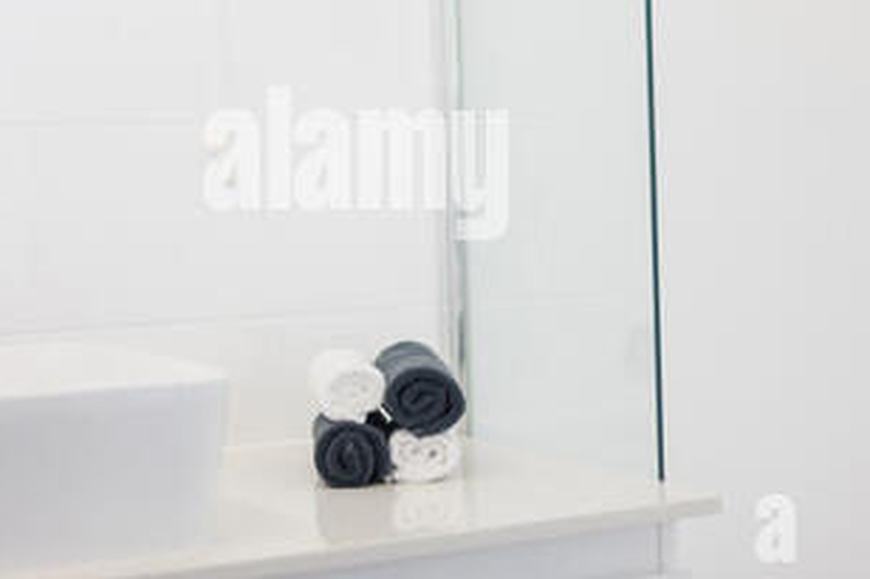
Input: Let's figure out how wide the rolled towel located at (x=419, y=388) is.
A: 0.2 feet B: 0.5 feet C: 0.3 feet
Output: A
Input: For my lab report, what is the width of the stack of rolled towels located at (x=385, y=416) (feet)?
Output: 0.4 feet.
Input: What's the minimum gripper opening that fits around the white rolled towel located at (x=346, y=385)?
A: 0.6 feet B: 0.3 feet C: 0.2 feet
Output: C
Input: What depth would a depth sensor at the camera report for the stack of rolled towels located at (x=385, y=416)?
A: 6.7 feet B: 9.7 feet C: 14.2 feet D: 4.6 feet
Output: A
